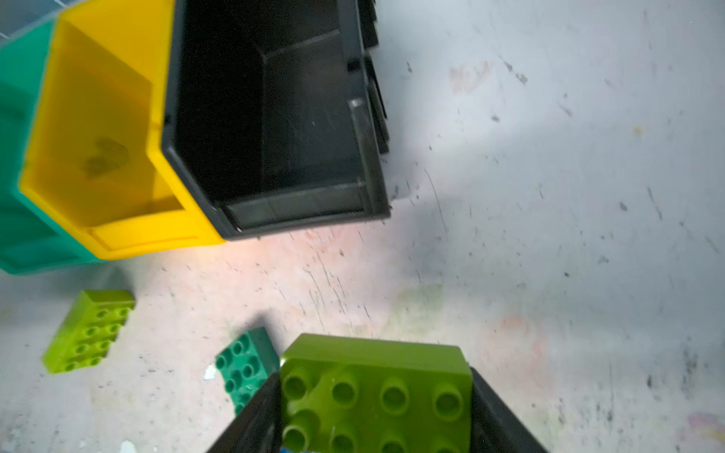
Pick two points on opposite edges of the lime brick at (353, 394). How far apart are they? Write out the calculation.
Physical size ≈ 5.5 cm
Opposite edges: (282, 392), (471, 398)
Size in the image = √((471 − 282)² + (398 − 392)²) = 189 px
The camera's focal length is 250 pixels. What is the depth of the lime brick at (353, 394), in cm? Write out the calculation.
Depth = focal length × physical size ÷ size in the image = 250 × 5.5 ÷ 189 = 7.3 cm
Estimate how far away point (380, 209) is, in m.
0.157
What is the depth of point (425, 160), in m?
0.187
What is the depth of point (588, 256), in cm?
15.2
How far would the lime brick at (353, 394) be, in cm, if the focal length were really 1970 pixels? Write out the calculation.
Depth = focal length × physical size ÷ size in the image = 1970 × 5.5 ÷ 189 = 57.3 cm
